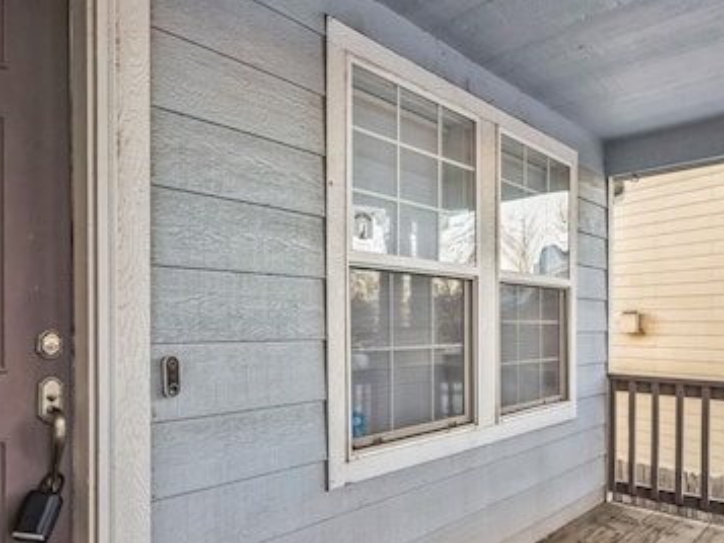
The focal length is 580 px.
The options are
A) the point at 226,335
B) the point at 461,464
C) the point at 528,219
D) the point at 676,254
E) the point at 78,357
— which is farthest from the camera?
the point at 676,254

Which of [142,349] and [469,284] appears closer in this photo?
[142,349]

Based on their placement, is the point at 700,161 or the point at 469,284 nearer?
the point at 469,284

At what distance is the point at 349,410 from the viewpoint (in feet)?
6.61

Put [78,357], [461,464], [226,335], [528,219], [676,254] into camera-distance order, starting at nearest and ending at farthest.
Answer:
[78,357] → [226,335] → [461,464] → [528,219] → [676,254]

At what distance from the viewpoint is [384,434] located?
2249 mm

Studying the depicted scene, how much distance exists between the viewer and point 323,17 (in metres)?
2.04

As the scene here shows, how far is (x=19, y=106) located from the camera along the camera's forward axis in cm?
132

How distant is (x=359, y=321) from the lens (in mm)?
2183

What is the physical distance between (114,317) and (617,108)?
307 centimetres

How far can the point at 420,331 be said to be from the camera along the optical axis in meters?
2.50

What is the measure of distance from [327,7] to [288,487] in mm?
1611

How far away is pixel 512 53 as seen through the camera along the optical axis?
109 inches

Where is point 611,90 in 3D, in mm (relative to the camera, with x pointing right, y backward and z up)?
(1227, -3220, 895)

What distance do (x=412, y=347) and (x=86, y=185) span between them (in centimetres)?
150

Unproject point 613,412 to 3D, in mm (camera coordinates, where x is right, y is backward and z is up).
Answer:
(1631, -3993, -950)

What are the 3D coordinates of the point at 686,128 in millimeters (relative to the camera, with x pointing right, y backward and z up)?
(1875, -3801, 816)

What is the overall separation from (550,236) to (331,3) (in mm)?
1923

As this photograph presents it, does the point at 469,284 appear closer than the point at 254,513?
No

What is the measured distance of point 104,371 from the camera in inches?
51.3

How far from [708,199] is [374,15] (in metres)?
4.30

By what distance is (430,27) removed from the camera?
249 cm

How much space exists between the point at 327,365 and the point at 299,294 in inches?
10.6
